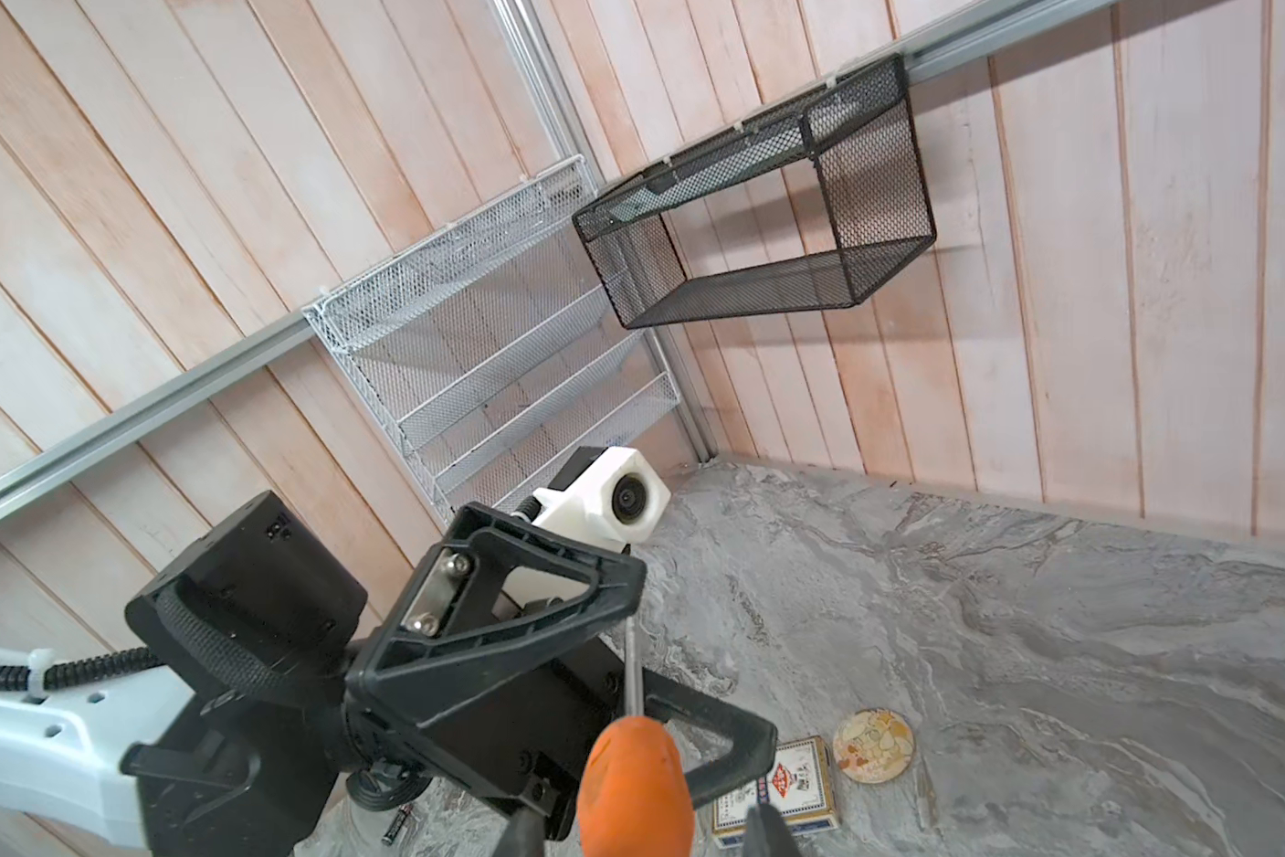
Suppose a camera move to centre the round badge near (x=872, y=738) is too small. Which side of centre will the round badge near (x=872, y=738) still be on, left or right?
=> right
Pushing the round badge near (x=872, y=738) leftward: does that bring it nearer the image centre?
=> yes
